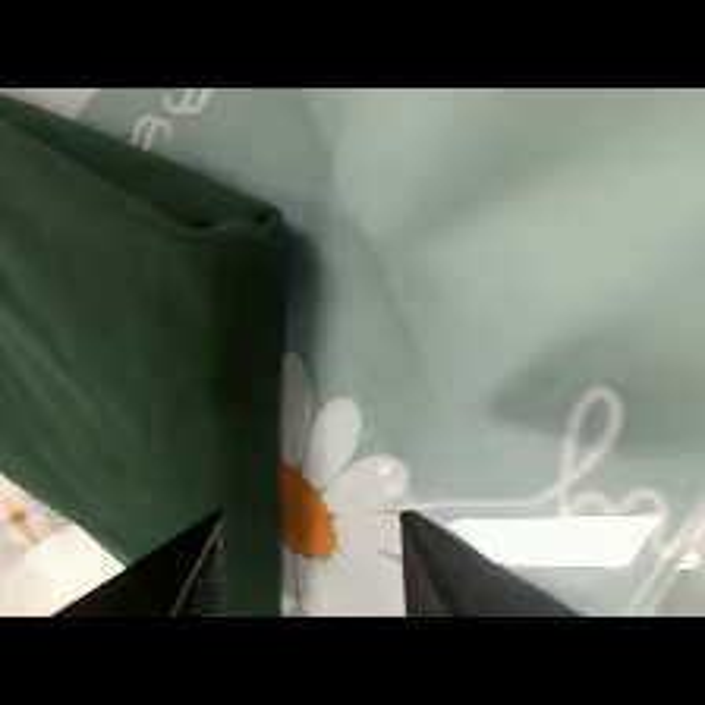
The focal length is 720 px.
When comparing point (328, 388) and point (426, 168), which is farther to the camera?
point (328, 388)

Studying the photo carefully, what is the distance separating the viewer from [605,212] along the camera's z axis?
0.395 feet

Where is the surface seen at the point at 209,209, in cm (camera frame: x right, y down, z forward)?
(-2.5, -4.8, 19.0)

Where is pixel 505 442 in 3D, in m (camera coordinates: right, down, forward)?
(0.044, 0.011, 0.161)

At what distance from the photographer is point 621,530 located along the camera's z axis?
150 mm

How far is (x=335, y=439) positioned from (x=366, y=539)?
3.6cm

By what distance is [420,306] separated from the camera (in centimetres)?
15.9

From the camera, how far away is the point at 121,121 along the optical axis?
0.204m

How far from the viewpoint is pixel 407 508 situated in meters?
0.198

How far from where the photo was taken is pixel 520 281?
0.454ft

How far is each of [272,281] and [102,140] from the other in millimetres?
70

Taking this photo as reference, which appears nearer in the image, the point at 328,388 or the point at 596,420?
the point at 596,420

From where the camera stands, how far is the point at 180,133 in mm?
189

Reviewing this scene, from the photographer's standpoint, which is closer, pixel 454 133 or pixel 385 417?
pixel 454 133

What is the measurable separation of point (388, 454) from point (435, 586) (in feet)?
0.136

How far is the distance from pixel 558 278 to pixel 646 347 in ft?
0.064

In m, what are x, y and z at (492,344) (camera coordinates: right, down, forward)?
(0.039, -0.010, 0.150)

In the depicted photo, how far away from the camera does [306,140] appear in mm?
159

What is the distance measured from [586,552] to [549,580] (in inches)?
0.65

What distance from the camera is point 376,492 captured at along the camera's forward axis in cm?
20.4

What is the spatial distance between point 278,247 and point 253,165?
0.021m
